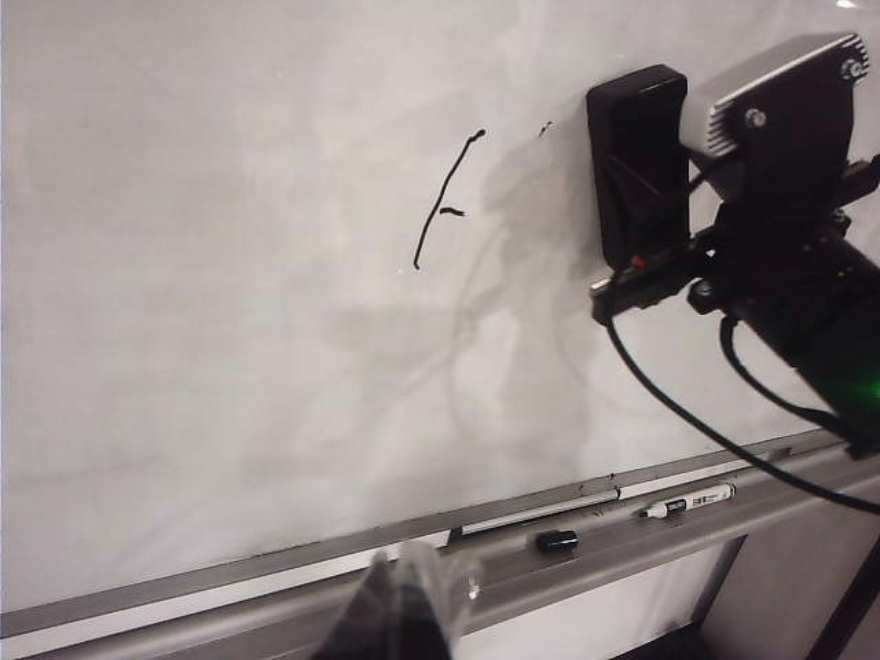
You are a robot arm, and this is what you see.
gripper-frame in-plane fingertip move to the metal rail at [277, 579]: Left 0.110 m, down 0.269 m.
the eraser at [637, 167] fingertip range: 0.324 m.
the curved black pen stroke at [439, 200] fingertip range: 0.274 m.
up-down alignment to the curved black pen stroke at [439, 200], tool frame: Down 0.024 m.
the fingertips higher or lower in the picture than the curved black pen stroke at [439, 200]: Lower.
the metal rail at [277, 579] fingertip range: 0.365 m.
